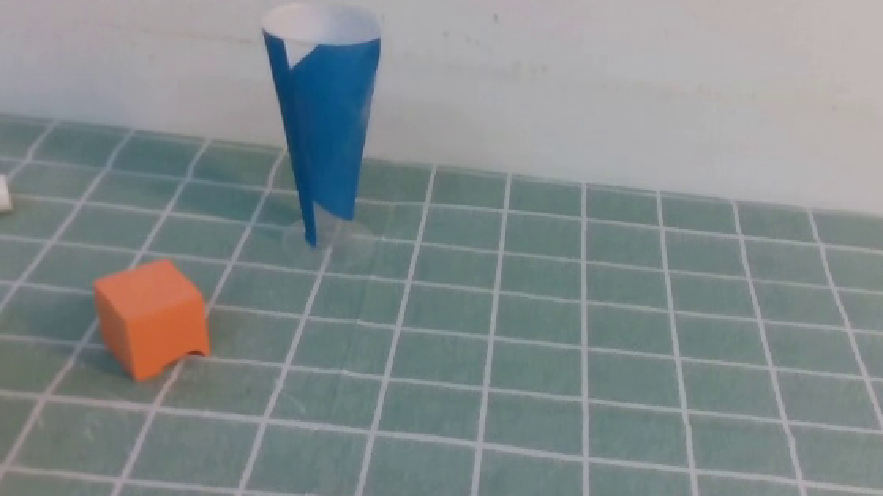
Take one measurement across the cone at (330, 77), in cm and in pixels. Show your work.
Real span: about 10.7 cm
Opposite edges: (315, 5), (356, 199)
Span in the image = sqrt((356 - 315)^2 + (199 - 5)^2) = 198 px
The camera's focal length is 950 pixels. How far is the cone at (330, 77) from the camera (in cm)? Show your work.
Depth = focal length * real span / span in the image = 950 * 10.7 / 198 = 51.3 cm
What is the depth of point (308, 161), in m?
0.493
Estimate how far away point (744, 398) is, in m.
0.499
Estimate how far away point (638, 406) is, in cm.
48.5
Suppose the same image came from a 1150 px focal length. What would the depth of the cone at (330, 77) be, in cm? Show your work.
Depth = focal length * real span / span in the image = 1150 * 10.7 / 198 = 62.1 cm
